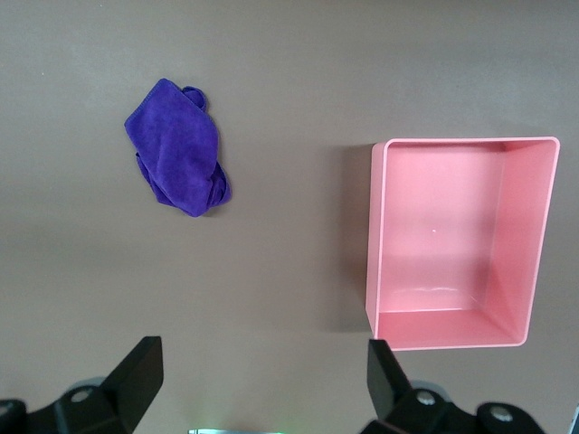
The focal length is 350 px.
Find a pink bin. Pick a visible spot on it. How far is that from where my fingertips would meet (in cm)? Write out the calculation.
Where the fingertips would meet: at (268, 345), depth ~ 16.4 cm
Pink bin: at (459, 205), depth ~ 58.7 cm
Ahead = object depth - fingertip depth = 58.7 - 16.4 = 42.3 cm
Right of the fingertips ~ 29.3 cm
Down from the fingertips ~ -8.1 cm
Total distance = sqrt(ahead**2 + right**2 + down**2) = sqrt(42.3**2 + 29.3**2 + (-8.1)**2) = 52.1 cm
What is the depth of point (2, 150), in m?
0.546
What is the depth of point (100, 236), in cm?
58.5
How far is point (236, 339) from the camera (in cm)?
64.0
